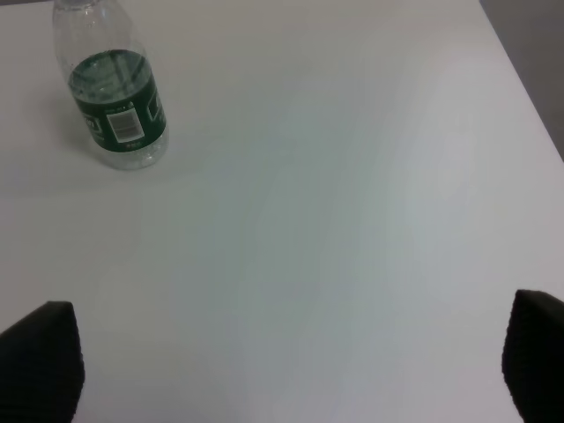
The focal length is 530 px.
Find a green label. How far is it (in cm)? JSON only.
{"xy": [124, 125], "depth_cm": 39.2}
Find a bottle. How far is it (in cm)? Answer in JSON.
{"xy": [104, 65], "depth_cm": 35.9}
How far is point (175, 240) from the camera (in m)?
0.399
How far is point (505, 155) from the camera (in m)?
0.442
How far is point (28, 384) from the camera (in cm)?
9.6
